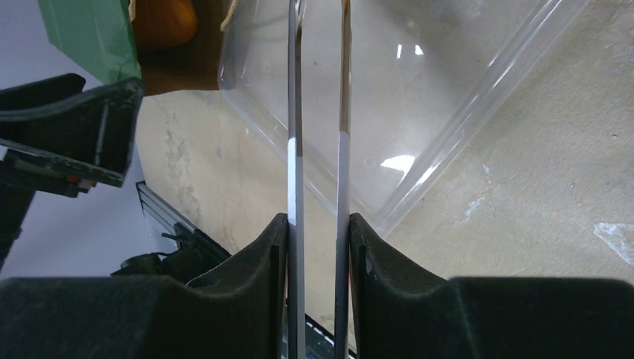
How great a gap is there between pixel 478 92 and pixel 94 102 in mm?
254

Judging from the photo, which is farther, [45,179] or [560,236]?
[45,179]

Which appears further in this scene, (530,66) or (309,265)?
(309,265)

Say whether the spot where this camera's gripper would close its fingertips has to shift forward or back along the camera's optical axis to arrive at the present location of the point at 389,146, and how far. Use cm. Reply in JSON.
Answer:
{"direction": "forward", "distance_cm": 10.2}

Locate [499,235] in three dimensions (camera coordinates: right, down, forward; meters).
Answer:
(0.118, 0.035, 0.215)

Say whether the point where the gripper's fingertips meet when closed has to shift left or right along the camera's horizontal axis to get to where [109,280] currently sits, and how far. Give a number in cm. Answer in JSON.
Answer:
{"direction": "left", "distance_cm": 2.2}

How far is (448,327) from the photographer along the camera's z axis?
0.038 m

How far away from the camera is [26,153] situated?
0.201 m

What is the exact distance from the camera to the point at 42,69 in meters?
0.561

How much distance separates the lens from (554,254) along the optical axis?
19.5 centimetres

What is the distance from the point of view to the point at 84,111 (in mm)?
217

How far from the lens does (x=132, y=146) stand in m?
0.245

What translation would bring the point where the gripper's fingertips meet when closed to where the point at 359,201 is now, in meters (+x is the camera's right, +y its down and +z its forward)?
(0.035, 0.000, 0.143)

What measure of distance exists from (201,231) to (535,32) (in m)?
0.558

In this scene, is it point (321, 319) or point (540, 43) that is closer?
point (540, 43)

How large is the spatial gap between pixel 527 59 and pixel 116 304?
0.208m

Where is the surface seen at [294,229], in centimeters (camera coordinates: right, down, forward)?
(-1.1, 1.8, 12.8)

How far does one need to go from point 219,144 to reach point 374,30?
0.904 ft

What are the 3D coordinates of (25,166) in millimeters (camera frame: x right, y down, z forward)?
(-195, -11, 209)

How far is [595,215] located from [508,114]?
0.237 feet

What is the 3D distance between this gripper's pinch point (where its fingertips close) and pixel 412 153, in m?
0.119

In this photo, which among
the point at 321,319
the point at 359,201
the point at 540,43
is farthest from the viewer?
the point at 321,319

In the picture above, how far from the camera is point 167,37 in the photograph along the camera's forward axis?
0.344 metres

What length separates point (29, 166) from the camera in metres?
0.210

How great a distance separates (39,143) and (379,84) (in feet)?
0.756

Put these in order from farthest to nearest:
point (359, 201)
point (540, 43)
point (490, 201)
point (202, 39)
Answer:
point (202, 39) > point (359, 201) > point (490, 201) > point (540, 43)

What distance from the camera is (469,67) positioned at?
19.4 cm
